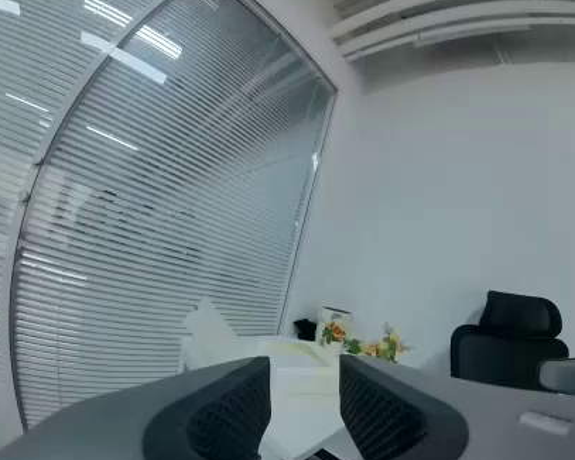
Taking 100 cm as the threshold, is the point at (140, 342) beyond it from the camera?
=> No
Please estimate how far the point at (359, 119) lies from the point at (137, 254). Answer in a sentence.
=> The distance is about 161.0 cm.
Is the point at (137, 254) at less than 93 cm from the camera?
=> Yes
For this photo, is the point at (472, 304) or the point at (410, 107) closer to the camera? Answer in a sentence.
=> It's the point at (472, 304).
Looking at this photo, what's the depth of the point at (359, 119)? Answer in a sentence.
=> The point at (359, 119) sits about 147.4 cm away.
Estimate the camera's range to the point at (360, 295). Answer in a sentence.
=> That's 104.3 cm.
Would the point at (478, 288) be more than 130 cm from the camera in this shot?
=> No
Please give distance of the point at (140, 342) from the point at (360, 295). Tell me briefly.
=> Just about 99.8 cm.
